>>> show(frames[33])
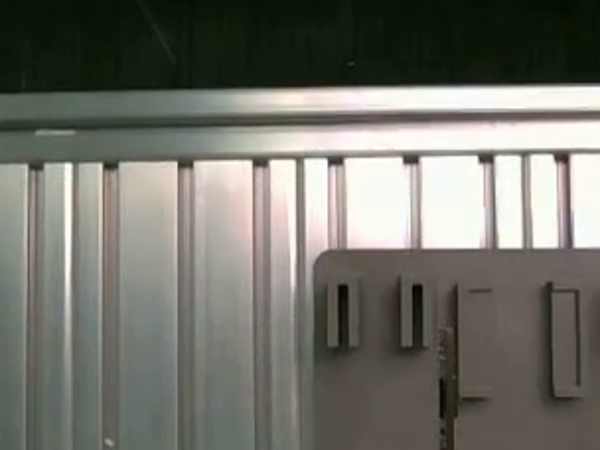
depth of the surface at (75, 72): 1.303 meters.
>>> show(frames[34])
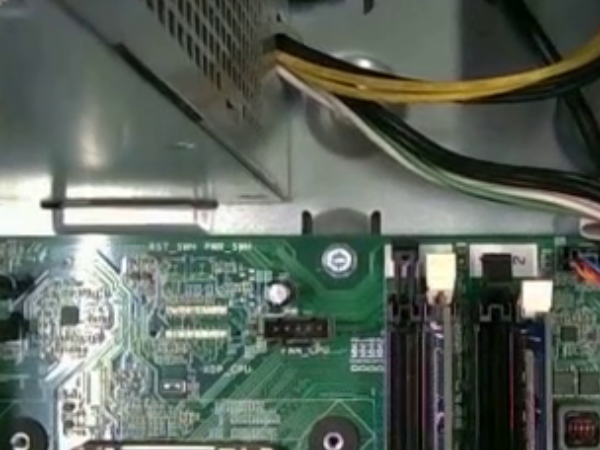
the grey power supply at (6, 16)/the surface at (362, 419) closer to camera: The grey power supply at (6, 16).
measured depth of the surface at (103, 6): 0.075 meters.
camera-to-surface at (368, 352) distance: 0.185 meters.
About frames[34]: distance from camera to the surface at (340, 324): 0.186 meters.
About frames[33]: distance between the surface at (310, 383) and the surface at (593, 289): 0.153 meters.
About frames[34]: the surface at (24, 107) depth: 0.104 meters.
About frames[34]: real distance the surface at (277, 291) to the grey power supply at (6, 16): 0.117 meters.
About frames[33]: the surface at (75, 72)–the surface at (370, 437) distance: 1.050 meters.
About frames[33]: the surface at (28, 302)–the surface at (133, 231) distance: 0.065 meters.
